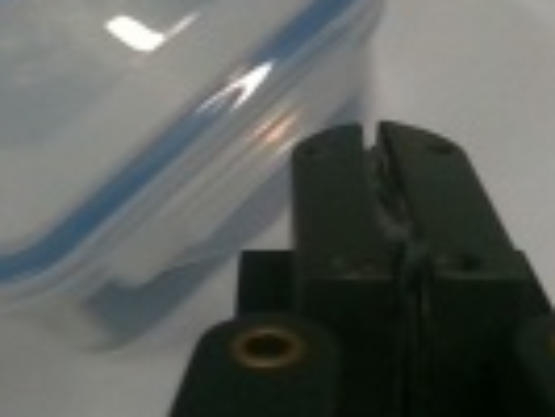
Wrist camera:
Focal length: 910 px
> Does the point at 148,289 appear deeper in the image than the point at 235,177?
Yes
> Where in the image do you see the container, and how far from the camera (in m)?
39,6, 0.147 meters
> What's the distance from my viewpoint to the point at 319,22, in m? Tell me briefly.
Somewhere near 0.139 meters.
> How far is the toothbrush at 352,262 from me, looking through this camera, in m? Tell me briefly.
I can't see the toothbrush here.
